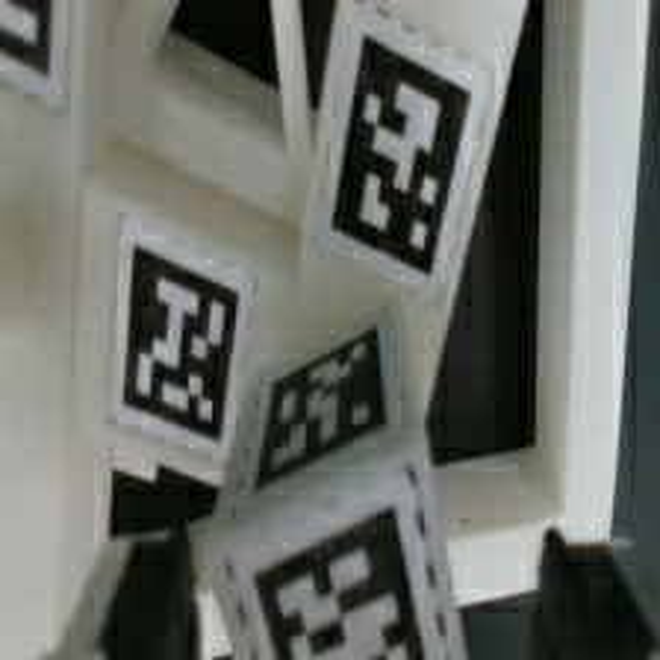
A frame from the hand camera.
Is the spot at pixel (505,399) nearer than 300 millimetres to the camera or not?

Yes.

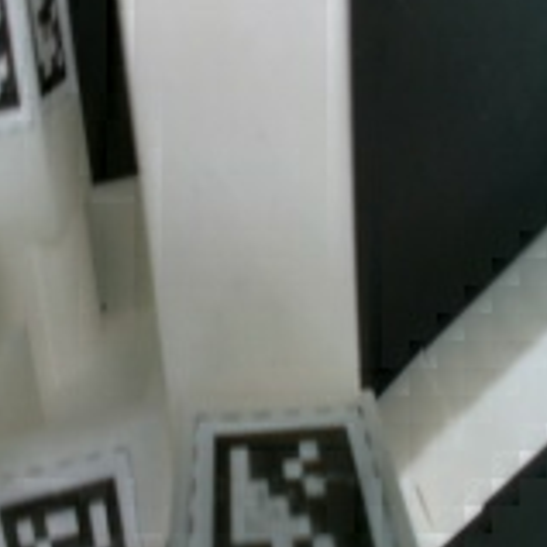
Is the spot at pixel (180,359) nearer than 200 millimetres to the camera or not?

Yes.

